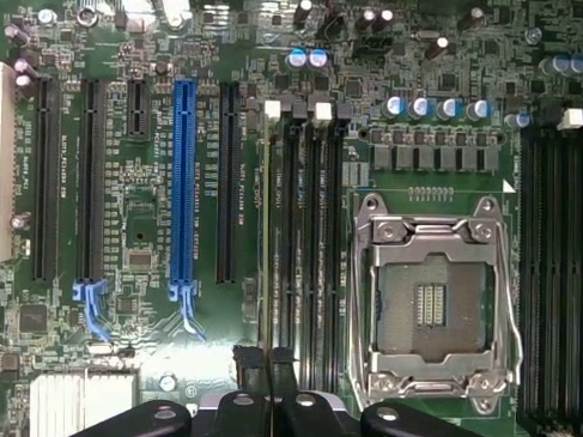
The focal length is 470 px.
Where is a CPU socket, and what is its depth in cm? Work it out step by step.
Pixel: (430, 308)
Edge pixels: (432, 395), (438, 215)
Span in the image = √((438 - 432)² + (395 - 215)²) = 180 px
True span ≈ 8.3 cm
Distance from the camera = focal length · true span / span in the image = 470 · 8.3 / 180 = 21.7 cm
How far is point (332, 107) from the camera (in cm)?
20.4
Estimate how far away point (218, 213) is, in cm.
21.5
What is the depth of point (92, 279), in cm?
20.9
